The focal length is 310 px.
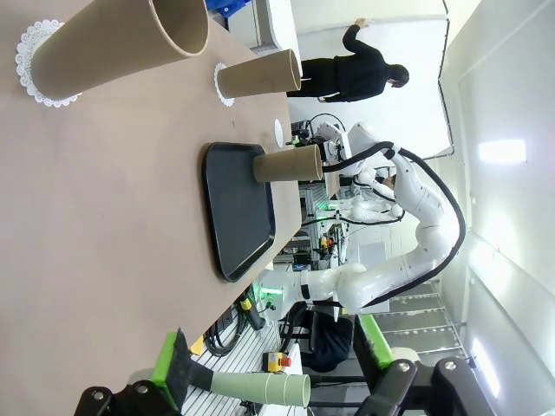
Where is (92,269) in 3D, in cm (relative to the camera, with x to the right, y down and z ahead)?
(-18.9, 5.9, 28.1)

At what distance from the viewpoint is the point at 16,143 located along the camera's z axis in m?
0.198

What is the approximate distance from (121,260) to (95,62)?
218 mm

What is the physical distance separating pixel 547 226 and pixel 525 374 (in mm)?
1339

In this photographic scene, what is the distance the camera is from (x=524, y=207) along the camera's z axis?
2146mm

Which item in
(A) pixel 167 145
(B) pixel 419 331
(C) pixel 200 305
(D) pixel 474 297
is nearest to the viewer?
(A) pixel 167 145

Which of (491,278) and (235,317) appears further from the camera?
(491,278)

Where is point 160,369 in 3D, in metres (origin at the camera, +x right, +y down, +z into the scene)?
(-0.043, 0.058, 0.100)

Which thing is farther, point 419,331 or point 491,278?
point 419,331

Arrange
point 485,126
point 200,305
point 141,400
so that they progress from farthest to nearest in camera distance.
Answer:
point 485,126
point 200,305
point 141,400

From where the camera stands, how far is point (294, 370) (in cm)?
124.8

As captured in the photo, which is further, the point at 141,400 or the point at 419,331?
the point at 419,331

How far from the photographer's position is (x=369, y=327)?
11.7 cm

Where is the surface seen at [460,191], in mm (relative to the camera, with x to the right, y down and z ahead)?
(2460, -286, 3725)

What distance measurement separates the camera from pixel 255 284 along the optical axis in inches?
42.59

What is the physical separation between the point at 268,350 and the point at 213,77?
101.1cm

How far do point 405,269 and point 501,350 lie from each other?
271.8 cm

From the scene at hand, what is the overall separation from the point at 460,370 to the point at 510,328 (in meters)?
3.351

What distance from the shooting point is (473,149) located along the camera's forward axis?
3147mm

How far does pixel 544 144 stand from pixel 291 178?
7.545ft

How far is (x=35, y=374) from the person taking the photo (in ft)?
0.617

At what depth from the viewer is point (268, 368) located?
1081 millimetres

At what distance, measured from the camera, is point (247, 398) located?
691 mm
